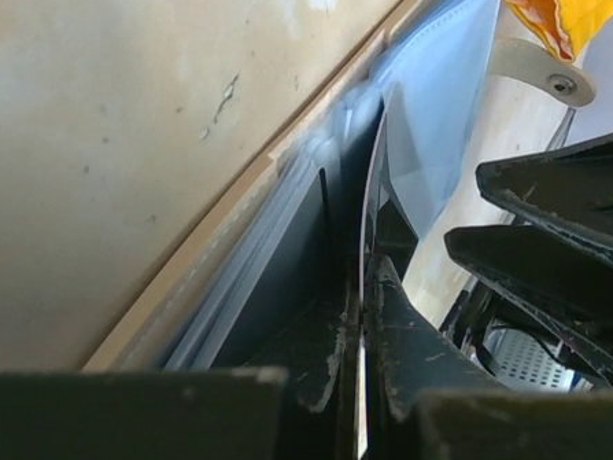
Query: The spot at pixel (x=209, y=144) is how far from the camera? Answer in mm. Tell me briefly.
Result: About 91 millimetres from the camera.
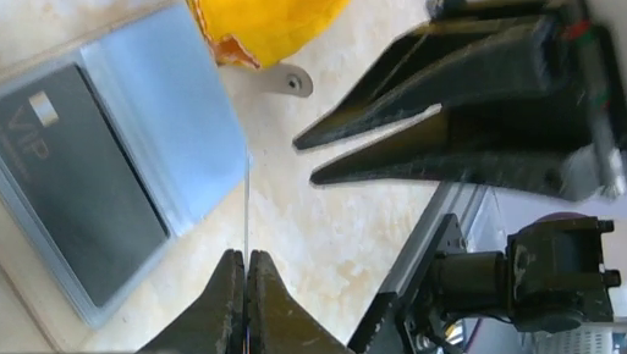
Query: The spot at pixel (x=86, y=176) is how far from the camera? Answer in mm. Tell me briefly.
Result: About 199 millimetres from the camera.
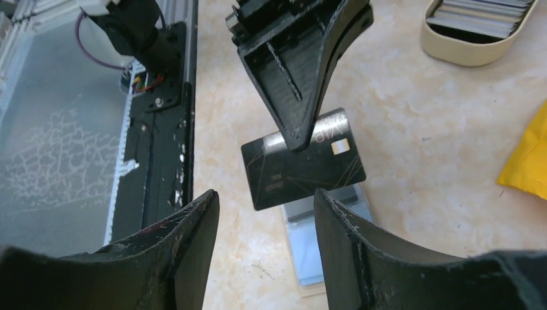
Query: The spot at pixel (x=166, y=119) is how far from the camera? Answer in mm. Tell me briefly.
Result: About 462 millimetres from the camera.
